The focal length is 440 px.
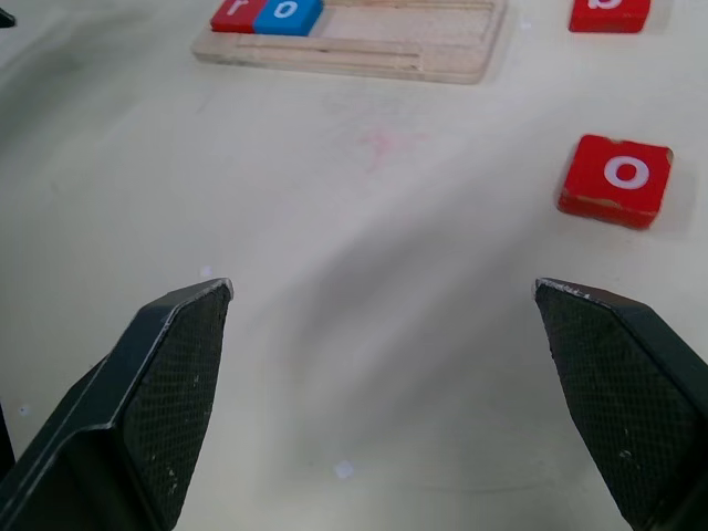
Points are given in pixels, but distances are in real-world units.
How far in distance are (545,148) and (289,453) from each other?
142 mm

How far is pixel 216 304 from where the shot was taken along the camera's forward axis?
9.1 cm

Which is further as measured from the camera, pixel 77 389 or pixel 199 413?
pixel 199 413

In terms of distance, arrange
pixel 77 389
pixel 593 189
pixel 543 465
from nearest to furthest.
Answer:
1. pixel 77 389
2. pixel 543 465
3. pixel 593 189

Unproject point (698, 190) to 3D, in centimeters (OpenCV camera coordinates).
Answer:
(11.4, -2.4, 14.0)

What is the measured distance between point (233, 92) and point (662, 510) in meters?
0.238

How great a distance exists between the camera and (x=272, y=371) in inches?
6.05

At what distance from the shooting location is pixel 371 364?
14.6 centimetres

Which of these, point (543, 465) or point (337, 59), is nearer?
point (543, 465)

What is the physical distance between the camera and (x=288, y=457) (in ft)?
0.453

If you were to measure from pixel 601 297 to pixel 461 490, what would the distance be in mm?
70

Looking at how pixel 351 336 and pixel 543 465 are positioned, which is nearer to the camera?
pixel 543 465

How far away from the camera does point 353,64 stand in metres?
0.216

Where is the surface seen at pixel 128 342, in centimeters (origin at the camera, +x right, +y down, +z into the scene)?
(-3.4, 1.2, 6.7)

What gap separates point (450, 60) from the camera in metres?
0.200

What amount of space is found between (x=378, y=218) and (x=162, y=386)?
0.118m

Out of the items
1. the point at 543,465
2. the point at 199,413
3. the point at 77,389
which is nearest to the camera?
the point at 77,389

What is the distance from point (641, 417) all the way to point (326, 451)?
94mm

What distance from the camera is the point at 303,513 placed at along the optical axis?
5.10 inches

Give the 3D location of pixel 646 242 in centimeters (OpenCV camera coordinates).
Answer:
(9.6, -0.7, 13.8)

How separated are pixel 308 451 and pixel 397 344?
45mm

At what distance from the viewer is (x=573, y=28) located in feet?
0.618

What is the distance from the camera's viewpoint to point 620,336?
2.79 inches
